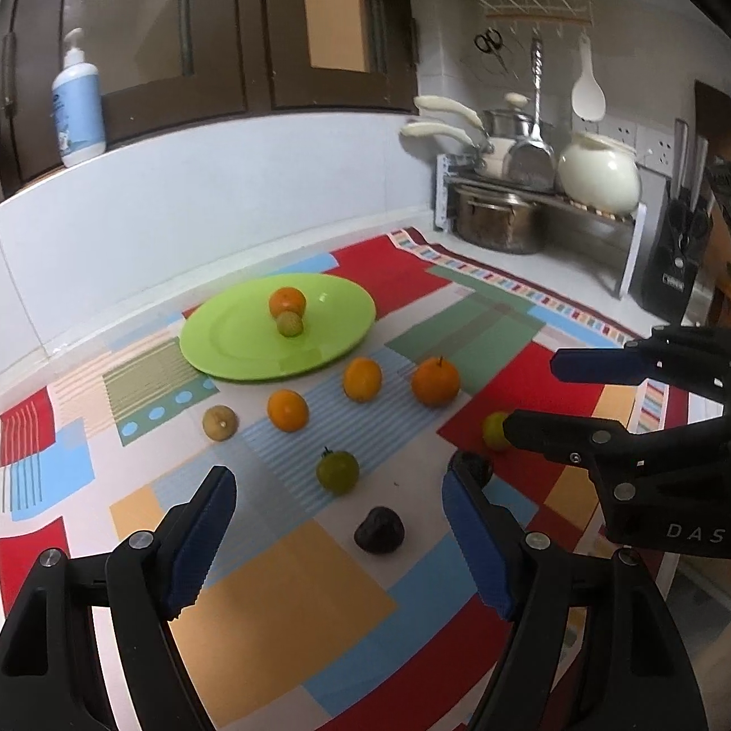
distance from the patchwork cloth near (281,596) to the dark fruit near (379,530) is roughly 7 centimetres
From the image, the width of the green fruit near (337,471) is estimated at 3 centimetres.
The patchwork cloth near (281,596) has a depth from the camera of 17 centimetres.
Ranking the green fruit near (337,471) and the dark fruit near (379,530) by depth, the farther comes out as the green fruit.
